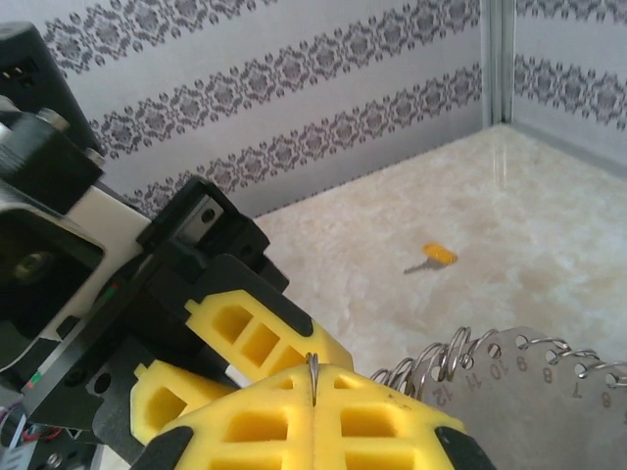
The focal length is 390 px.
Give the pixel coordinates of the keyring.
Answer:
(313, 364)

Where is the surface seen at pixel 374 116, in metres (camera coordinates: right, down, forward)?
(0.113, -0.228, 0.714)

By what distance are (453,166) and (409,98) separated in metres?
0.17

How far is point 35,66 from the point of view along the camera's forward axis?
14.6cm

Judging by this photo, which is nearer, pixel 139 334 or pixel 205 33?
pixel 139 334

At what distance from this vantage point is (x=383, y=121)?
2.378ft

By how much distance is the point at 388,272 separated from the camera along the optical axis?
49.4cm

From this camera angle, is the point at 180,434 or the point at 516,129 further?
the point at 516,129

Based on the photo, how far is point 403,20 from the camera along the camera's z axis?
636mm

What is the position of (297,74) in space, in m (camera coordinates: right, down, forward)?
(-0.028, -0.275, 0.644)

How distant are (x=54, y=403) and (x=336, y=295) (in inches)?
15.14

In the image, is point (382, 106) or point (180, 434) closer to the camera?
point (180, 434)

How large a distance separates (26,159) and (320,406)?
0.257 feet

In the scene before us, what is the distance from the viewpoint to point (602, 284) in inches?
15.42

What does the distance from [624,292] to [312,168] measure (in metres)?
0.51

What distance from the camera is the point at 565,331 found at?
36.4 centimetres

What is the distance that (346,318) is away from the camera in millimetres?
454

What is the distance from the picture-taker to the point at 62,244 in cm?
9.9

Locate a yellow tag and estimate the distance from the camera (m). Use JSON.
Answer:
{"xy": [432, 257], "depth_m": 0.492}
